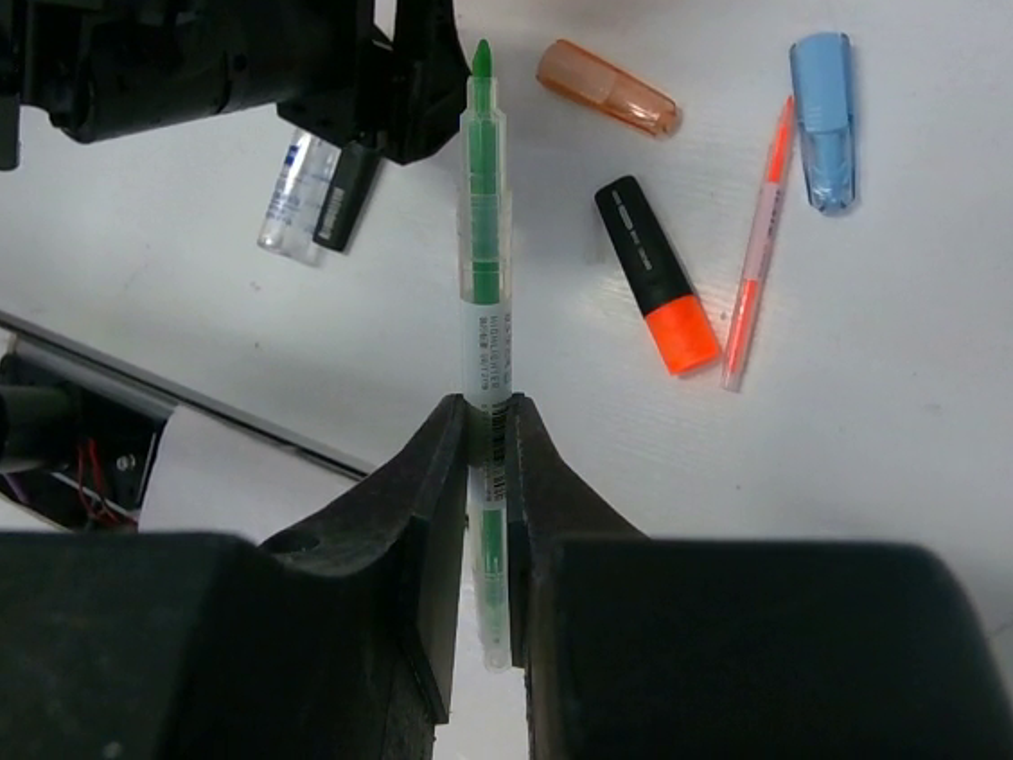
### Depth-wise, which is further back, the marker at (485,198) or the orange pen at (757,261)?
The orange pen.

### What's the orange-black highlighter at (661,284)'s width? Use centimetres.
2.6 cm.

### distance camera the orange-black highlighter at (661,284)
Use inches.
13.7 in.

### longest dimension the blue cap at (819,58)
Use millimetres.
84 mm.

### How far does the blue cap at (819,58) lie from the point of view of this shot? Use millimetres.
328 mm.

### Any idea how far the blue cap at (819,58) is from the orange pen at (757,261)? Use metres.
0.099 m.

